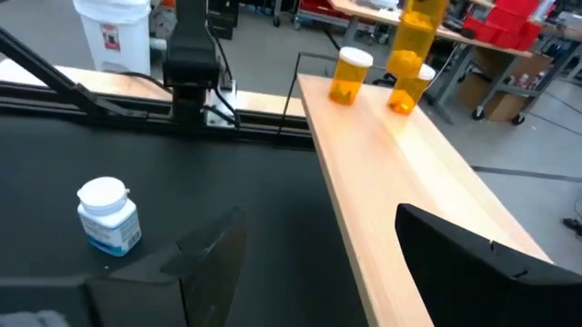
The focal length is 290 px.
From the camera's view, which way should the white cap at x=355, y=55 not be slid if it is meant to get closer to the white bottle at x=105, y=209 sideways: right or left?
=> right
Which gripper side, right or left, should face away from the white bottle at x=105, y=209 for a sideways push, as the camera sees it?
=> right
